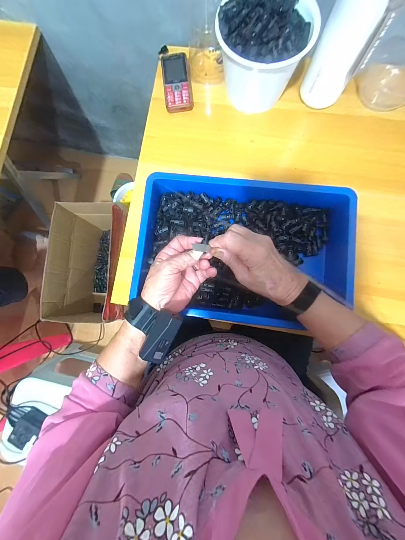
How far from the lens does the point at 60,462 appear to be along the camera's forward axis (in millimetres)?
209

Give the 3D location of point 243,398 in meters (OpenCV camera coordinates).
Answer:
(0.055, 0.173, 0.277)

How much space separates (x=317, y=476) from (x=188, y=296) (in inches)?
9.32

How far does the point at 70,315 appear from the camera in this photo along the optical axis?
0.76 meters

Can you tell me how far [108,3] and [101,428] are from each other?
79.5 cm

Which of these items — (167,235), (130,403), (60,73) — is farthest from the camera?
(60,73)

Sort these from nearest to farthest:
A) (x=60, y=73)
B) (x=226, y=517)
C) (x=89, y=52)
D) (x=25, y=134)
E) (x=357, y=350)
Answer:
1. (x=226, y=517)
2. (x=357, y=350)
3. (x=89, y=52)
4. (x=60, y=73)
5. (x=25, y=134)

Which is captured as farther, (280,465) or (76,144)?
(76,144)

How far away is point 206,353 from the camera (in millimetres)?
361

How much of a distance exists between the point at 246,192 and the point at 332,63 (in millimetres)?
253

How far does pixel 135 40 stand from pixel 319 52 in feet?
1.42

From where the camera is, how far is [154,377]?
362 mm

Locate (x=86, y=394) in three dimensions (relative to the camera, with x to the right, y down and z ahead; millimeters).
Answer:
(-155, 166, 276)

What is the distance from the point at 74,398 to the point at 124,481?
143 mm

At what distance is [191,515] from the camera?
5.95 inches

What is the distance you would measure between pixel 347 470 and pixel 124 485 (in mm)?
215

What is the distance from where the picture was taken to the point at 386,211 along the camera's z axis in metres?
0.43

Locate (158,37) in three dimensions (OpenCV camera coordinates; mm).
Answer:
(-104, -549, 486)

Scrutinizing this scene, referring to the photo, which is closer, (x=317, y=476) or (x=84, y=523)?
(x=84, y=523)

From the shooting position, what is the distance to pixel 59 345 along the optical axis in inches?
34.31

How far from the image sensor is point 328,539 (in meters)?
0.15

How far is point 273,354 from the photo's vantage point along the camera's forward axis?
41.3 centimetres
